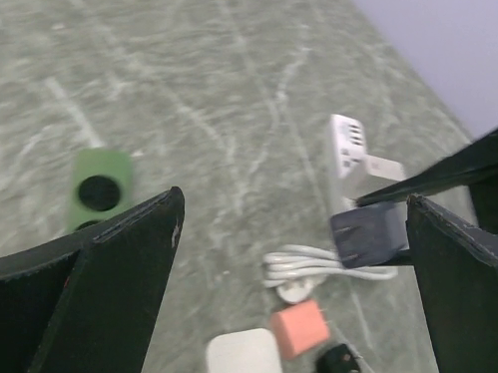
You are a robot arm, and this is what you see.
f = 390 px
Operator: To drag the green power strip away from the plug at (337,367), should I pull it leftward in the picture?
Robot: Yes.
Operator: To start with the leftmost of the two items in the image, which should the arm pick up, the plug or the green power strip?
Robot: The green power strip.
